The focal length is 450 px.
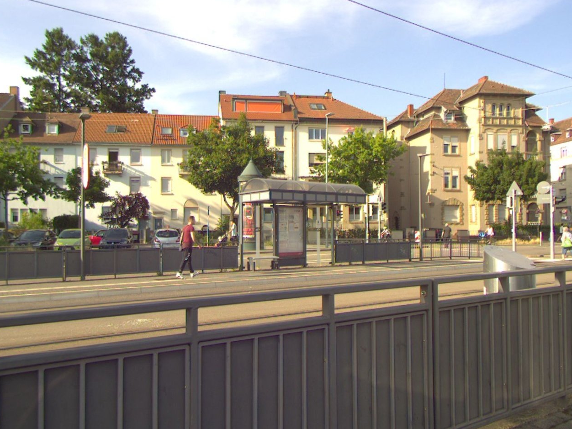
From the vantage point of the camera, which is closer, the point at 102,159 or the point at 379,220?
the point at 102,159

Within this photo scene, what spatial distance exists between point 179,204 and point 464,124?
3364 centimetres

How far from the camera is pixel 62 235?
24.8 metres

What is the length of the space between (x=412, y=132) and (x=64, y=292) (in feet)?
173

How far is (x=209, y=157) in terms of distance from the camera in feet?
120

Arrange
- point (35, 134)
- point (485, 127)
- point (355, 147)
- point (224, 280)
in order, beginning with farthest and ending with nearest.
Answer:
point (485, 127) → point (35, 134) → point (355, 147) → point (224, 280)

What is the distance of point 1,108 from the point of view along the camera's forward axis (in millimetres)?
45147

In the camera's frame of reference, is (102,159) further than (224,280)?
Yes

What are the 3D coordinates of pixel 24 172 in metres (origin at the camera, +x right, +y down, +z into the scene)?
(-13.73, -2.13, 22.37)

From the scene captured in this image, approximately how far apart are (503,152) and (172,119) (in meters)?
33.9

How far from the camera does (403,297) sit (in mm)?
9888

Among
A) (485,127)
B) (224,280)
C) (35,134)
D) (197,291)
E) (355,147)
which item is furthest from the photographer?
(485,127)

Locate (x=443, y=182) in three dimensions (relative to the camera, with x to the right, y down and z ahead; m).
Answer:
(19.11, -3.71, 57.56)

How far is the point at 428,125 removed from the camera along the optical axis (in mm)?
53498

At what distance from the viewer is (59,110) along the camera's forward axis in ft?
160

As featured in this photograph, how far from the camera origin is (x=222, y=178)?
3840 centimetres

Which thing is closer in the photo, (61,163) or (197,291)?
(197,291)

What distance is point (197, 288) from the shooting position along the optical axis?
10.9 metres

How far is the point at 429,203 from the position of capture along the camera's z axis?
53325mm

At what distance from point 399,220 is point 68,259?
50.2m

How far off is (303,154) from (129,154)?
1889 centimetres

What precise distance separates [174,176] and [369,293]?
39.9 meters

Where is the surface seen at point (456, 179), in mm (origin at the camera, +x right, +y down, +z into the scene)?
(19425, -3849, 54071)
